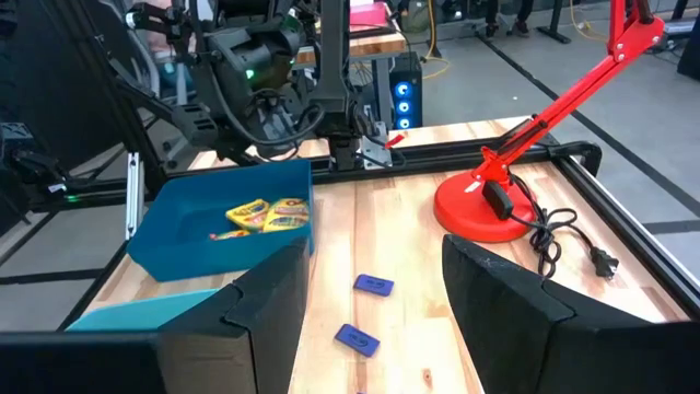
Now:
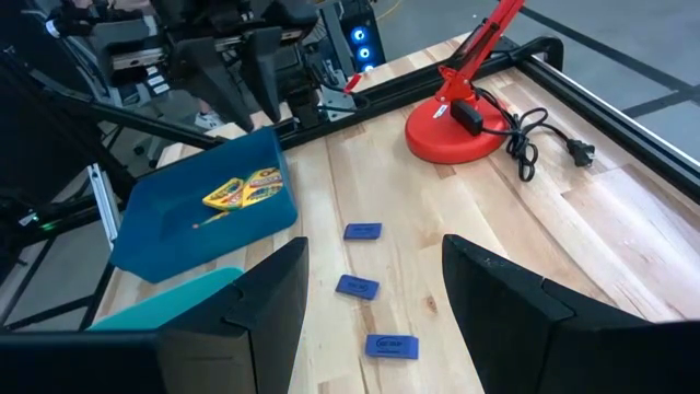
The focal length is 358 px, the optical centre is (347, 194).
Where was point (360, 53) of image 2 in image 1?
[400, 106]
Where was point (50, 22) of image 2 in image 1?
[130, 14]
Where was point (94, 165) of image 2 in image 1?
[135, 154]
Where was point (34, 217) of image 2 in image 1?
[63, 186]
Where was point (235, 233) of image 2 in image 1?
[250, 254]
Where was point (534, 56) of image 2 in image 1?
[572, 157]
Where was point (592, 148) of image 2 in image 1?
[616, 261]
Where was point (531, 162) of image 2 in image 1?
[552, 260]
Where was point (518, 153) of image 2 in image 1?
[541, 248]
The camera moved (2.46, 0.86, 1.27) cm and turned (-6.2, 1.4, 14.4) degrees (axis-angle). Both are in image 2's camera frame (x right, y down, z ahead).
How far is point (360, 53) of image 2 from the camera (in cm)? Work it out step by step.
Same point in image 1: (400, 106)
Lens distortion: small
With the camera's turn undone = (400, 106) rotated by (6.2, -1.4, -14.4) degrees = (364, 54)
Disparity in x = 364 - 360 = 4 px, too small to triangulate
Depth ≈ 220.4 cm
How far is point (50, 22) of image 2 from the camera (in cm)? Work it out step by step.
Same point in image 1: (130, 14)
Lens distortion: small
With the camera's turn undone = (130, 14) rotated by (6.2, -1.4, -14.4) degrees = (59, 26)
Disparity in x = 59 - 50 = 9 px, too small to triangulate
Depth ≈ 127.5 cm
